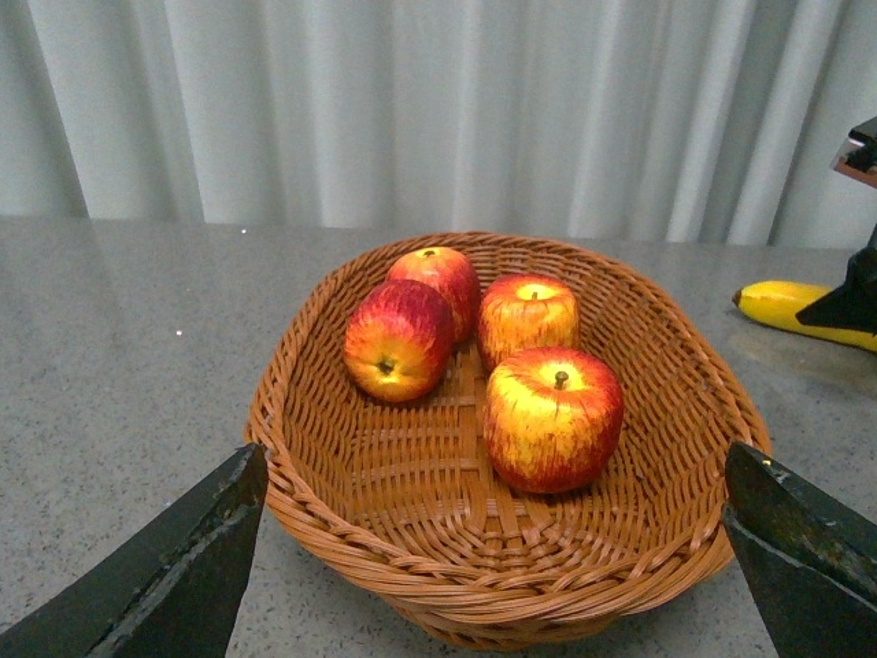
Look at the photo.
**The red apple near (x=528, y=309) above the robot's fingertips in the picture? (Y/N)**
Y.

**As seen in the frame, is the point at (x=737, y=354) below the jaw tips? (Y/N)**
N.

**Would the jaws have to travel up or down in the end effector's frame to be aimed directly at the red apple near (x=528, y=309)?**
Shift down.

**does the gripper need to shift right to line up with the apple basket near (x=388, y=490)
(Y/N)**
N.

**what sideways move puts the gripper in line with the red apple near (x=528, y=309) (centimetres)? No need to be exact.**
Around 5 cm right.

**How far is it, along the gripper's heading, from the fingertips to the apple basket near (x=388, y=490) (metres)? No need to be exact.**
That'd be 0.13 m.

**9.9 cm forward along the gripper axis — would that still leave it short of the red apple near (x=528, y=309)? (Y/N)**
Y.

